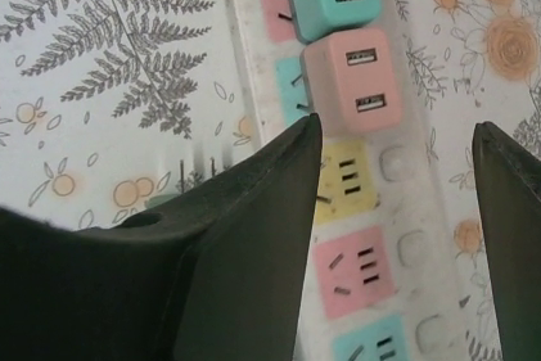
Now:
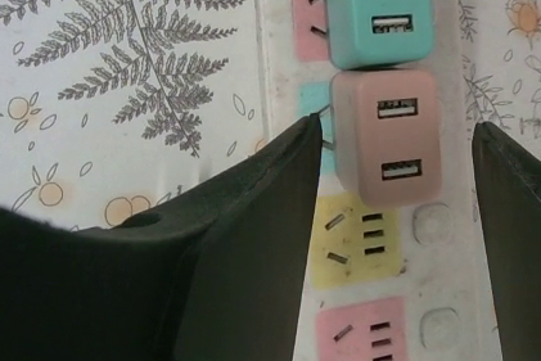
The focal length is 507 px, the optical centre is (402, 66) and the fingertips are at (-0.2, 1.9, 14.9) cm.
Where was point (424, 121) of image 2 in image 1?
[383, 65]
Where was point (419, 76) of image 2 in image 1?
[374, 31]
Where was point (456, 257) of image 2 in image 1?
[419, 187]
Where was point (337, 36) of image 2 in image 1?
[304, 14]
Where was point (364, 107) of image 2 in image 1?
[336, 58]
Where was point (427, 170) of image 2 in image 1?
[389, 101]
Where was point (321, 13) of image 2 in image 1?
[286, 2]
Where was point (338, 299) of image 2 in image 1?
[328, 234]
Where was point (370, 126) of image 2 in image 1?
[343, 72]
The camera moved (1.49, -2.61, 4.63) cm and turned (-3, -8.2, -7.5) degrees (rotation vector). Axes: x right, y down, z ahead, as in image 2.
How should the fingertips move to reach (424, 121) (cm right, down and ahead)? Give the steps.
Match in image 1: (383, 65)
Lens distortion: small
Without the rotation = (383, 65) rotated by (3, 8.2, 7.5) degrees = (458, 41)
Disparity in y = 41 − 121 = -80 px
Pixels from centre = 41 − 66 = -25 px
Depth = (focal length × move down − pixels from centre × move ahead) / disparity = (507 × (-2.61) − (-25) × 4.63) / (-80) = (-1323.27 − (-115.75)) / (-80) = -1207.52 / (-80) = 15.1 cm
Right of the camera = (x − centre x) × depth / focal length = (424 − 402) × 15.1 / 507 = 0.7 cm
Down from the camera = (y − centre y) × depth / focal length = (121 − 66) × 15.1 / 507 = 1.6 cm
From the fingertips = (right, down, depth) − fingertips = (0.7, 1.6, 15.1) − (-0.2, 1.9, 14.9) = (0.9, -0.3, 0.2) cm
Between the fingers? yes
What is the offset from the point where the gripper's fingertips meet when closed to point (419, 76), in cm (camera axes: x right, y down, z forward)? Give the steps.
Match in image 1: (374, 31)
Lens distortion: small
Without the rotation = (374, 31) rotated by (3, 8.2, 7.5) degrees = (453, 5)
Disparity in y = 5 − 76 = -71 px
Pixels from centre = 5 − 66 = -61 px
Depth = (focal length × move down − pixels from centre × move ahead) / disparity = (507 × (-2.61) − (-61) × 4.63) / (-71) = (-1323.27 − (-282.43)) / (-71) = -1040.84 / (-71) = 14.7 cm
Right of the camera = (x − centre x) × depth / focal length = (419 − 402) × 14.7 / 507 = 0.5 cm
Down from the camera = (y − centre y) × depth / focal length = (76 − 66) × 14.7 / 507 = 0.3 cm
From the fingertips = (right, down, depth) − fingertips = (0.5, 0.3, 14.7) − (-0.2, 1.9, 14.9) = (0.7, -1.6, -0.2) cm
Between the fingers? maybe
